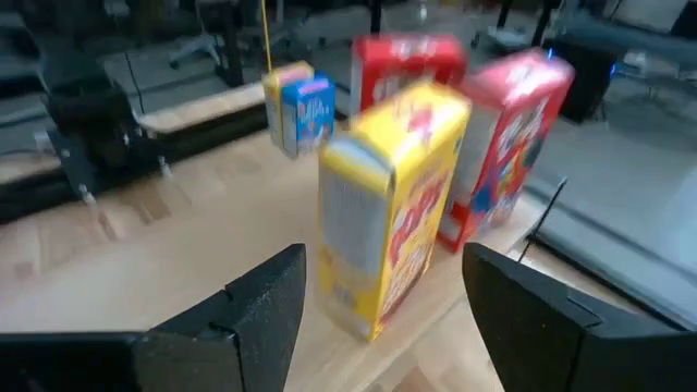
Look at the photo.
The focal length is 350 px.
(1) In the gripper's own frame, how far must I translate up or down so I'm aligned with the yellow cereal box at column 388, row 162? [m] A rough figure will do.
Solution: up 0.02 m
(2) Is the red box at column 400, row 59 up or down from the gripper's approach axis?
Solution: up
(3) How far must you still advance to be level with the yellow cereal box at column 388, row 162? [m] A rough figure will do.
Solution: 0.03 m
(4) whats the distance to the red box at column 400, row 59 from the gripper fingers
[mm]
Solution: 157 mm
